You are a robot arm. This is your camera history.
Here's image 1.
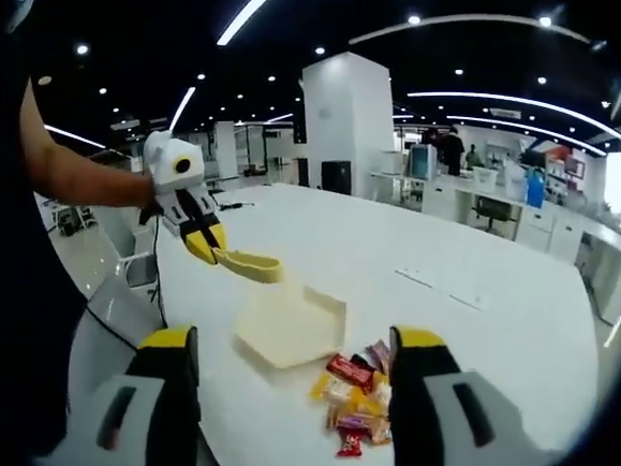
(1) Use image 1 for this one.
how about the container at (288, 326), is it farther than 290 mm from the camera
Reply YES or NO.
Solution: YES.
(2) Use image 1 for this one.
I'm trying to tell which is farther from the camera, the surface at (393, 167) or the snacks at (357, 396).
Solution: The surface at (393, 167).
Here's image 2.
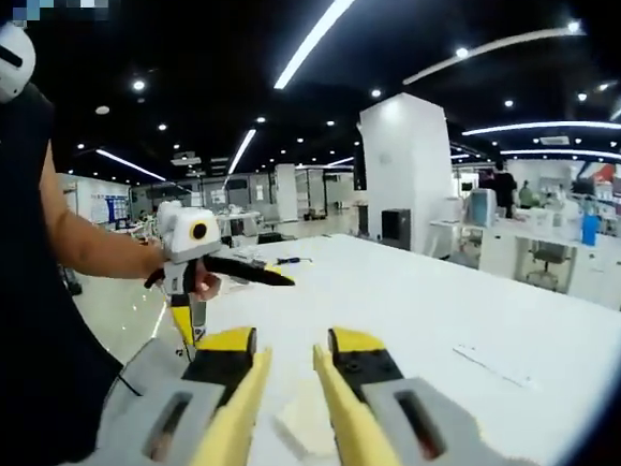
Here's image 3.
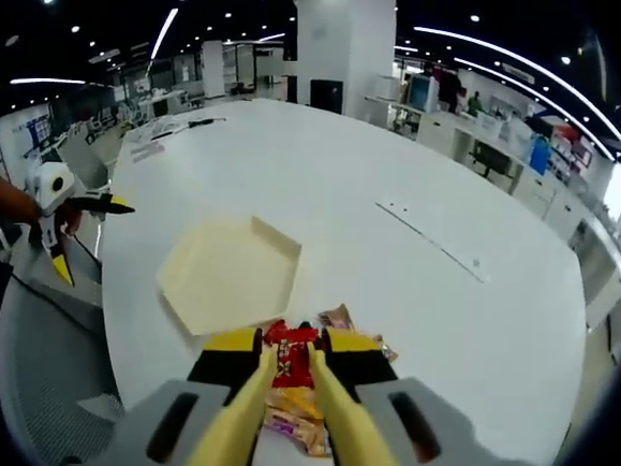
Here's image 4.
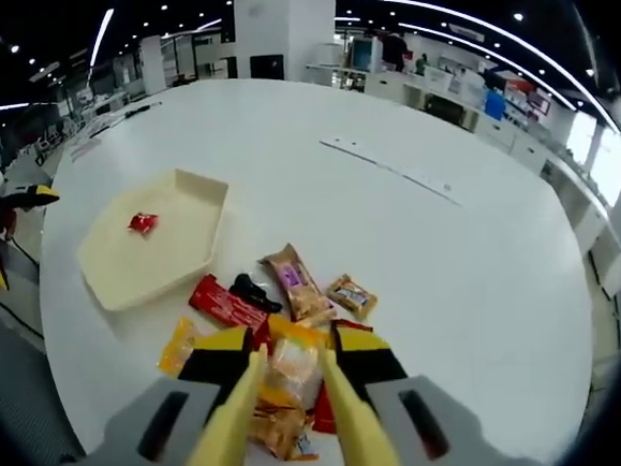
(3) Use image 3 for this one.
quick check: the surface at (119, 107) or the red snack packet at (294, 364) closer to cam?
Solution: The red snack packet at (294, 364).
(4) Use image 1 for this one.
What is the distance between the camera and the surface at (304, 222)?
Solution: 1004 mm.
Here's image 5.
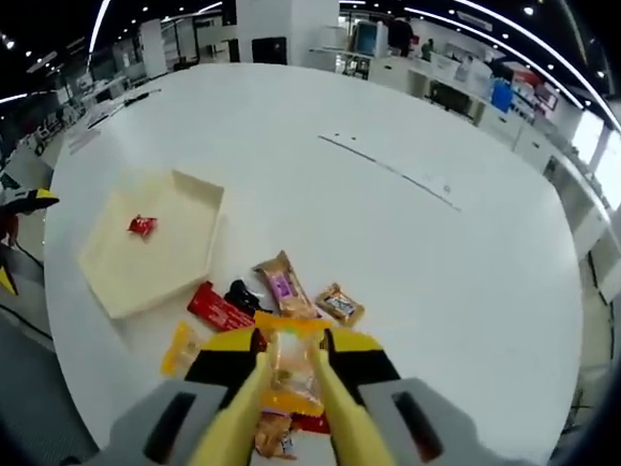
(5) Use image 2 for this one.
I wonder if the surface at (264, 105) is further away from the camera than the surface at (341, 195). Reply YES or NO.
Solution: NO.
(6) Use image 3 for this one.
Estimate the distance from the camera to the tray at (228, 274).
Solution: 316 mm.
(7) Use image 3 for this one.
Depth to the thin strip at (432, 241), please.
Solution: 405 mm.
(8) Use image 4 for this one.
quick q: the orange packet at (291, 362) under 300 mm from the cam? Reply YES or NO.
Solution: YES.
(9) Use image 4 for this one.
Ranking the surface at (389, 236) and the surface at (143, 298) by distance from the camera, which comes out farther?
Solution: The surface at (389, 236).
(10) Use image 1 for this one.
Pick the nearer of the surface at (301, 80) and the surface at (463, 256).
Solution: The surface at (463, 256).
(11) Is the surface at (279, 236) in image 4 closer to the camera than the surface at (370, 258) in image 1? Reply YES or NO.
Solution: YES.
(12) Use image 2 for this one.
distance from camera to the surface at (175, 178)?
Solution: 5499 mm.
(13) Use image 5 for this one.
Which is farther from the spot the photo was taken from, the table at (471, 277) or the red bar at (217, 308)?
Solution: The table.
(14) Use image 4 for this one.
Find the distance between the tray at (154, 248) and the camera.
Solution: 214 mm.
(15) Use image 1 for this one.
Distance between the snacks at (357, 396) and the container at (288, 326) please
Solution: 200 mm.
